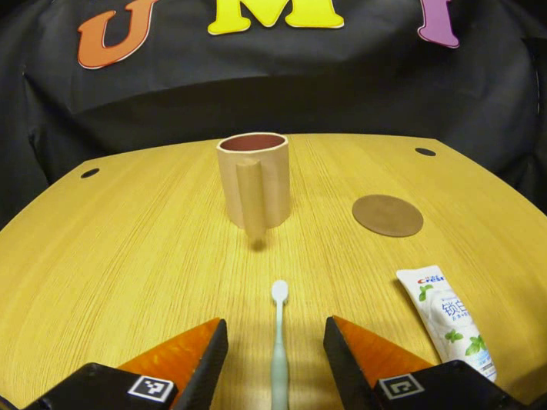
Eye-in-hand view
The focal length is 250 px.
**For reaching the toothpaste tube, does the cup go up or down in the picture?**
Down.

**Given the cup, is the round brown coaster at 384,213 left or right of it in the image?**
Right.

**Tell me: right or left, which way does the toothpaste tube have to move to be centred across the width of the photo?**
Left.

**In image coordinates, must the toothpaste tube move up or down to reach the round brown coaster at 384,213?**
Up.

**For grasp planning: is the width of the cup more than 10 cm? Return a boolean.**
False

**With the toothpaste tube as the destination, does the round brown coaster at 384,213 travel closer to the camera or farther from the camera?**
Closer.

